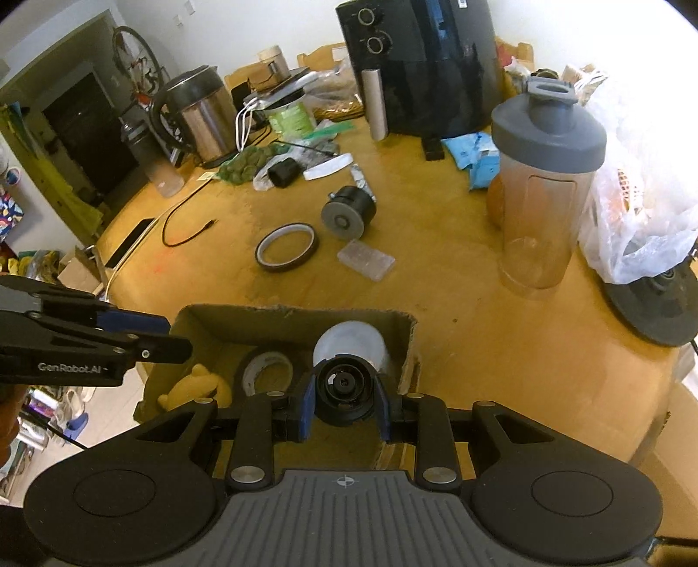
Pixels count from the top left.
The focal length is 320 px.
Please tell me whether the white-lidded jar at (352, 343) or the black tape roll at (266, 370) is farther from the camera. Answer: the black tape roll
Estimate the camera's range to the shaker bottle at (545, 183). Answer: 0.185 metres
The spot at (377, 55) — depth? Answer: 0.423 metres
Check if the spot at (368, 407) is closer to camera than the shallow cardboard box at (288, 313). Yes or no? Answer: yes
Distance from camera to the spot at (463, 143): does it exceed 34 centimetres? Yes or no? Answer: yes
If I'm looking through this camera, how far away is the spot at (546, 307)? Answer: 0.277 metres
